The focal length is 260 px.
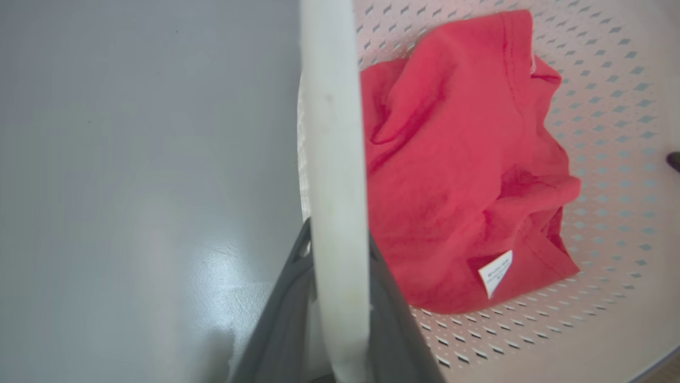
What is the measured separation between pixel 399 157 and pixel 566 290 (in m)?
0.173

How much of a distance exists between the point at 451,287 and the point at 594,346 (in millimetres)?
81

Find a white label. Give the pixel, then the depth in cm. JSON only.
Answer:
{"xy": [495, 272], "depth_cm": 16.6}

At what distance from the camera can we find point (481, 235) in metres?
0.163

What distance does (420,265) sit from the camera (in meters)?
0.156

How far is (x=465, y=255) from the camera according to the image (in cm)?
16.7

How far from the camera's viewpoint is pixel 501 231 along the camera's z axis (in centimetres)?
15.7

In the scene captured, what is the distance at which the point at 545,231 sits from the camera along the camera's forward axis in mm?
207

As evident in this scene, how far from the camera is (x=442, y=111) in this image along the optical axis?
0.145 m

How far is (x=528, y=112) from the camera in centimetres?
16.8

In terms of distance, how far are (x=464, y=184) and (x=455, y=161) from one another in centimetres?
1.4

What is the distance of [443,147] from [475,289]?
0.099m

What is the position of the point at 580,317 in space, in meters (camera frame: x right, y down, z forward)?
(0.161, 0.087, 0.161)

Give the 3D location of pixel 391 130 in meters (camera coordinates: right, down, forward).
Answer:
(0.032, -0.034, 0.155)

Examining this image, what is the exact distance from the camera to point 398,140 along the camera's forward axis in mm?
156
